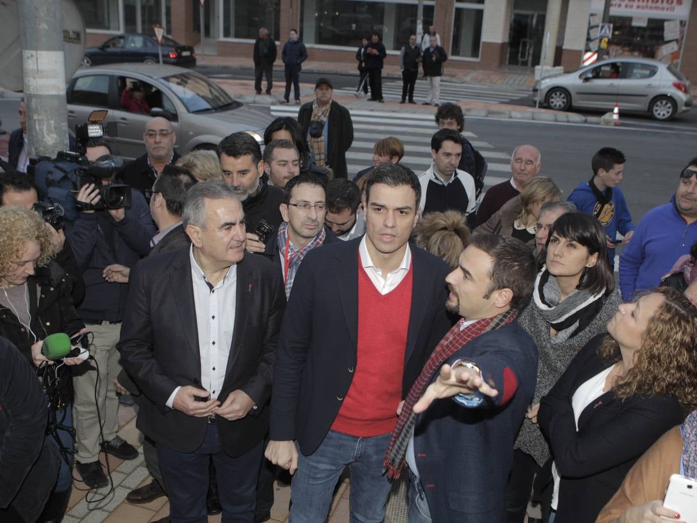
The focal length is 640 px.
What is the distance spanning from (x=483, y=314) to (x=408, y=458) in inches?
31.9

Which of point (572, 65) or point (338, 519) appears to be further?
point (572, 65)

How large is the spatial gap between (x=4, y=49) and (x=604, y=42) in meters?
21.0

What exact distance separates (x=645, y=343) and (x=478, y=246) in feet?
2.67

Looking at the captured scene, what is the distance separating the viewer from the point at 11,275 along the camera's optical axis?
3.54 metres

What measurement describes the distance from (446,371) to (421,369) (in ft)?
3.59

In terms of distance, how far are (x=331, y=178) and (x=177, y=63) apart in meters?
21.8

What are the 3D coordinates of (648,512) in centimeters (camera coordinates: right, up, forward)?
(102, -85, 214)

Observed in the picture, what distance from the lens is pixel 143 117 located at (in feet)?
33.8

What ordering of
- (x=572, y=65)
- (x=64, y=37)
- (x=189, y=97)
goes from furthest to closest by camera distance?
(x=572, y=65) → (x=189, y=97) → (x=64, y=37)

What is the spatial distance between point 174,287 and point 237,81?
21.4m

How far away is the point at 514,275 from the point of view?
8.99 ft

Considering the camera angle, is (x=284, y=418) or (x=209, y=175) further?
(x=209, y=175)

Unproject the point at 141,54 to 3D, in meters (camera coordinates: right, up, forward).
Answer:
(-8.01, 8.00, 24.89)

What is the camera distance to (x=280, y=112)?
17476 mm

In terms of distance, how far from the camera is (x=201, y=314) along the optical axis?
3.37 meters

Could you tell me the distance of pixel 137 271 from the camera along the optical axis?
335 cm

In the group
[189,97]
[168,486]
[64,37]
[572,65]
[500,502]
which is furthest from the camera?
[572,65]

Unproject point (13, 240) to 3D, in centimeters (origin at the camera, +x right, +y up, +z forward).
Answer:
(-181, 11, 348)

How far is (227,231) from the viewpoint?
130 inches

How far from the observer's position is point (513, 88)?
83.8 feet

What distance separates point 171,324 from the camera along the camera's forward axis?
3315mm
